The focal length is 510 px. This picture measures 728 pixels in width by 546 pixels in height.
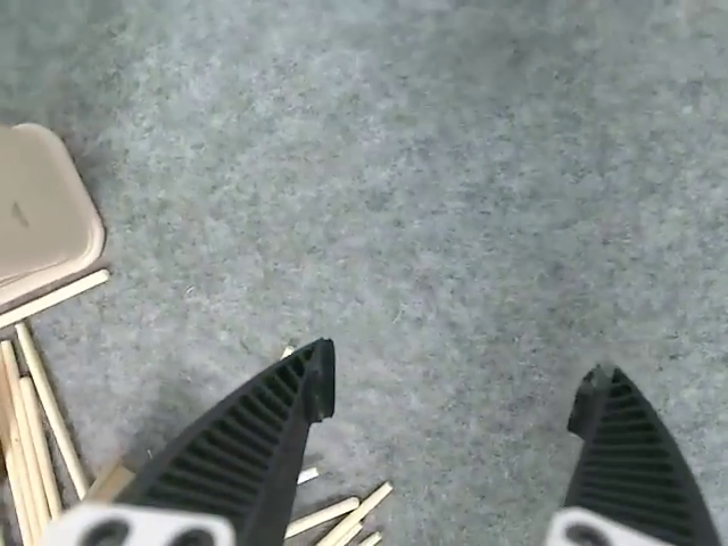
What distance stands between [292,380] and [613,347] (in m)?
0.18

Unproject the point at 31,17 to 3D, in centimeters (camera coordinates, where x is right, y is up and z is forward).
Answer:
(-15.9, 11.8, 23.5)

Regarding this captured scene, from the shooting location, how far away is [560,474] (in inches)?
9.75

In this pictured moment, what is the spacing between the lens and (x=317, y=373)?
0.12 meters

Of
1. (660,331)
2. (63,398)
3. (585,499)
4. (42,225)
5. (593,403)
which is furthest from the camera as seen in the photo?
(63,398)

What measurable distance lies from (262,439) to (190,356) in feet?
0.56

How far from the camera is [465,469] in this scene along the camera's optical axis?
9.89 inches

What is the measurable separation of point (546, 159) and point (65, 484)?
288 mm

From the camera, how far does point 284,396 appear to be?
0.364 ft

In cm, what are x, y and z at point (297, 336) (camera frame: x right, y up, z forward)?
(-3.8, -3.0, 24.7)

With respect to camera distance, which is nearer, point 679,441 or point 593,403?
point 593,403

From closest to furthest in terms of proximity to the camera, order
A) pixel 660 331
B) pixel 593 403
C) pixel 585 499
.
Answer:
pixel 585 499, pixel 593 403, pixel 660 331

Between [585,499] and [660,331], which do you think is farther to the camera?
[660,331]

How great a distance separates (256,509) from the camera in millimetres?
81

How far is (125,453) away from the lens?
262 mm

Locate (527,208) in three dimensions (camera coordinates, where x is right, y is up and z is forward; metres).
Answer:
(0.068, 0.029, 0.231)

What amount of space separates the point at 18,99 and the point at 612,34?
270mm

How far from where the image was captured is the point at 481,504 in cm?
25.3

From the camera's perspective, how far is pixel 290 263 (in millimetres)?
242

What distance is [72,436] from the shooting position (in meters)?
0.26

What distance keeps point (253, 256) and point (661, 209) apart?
0.18m

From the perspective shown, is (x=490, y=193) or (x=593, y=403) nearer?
(x=593, y=403)

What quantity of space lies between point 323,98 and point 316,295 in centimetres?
9.0
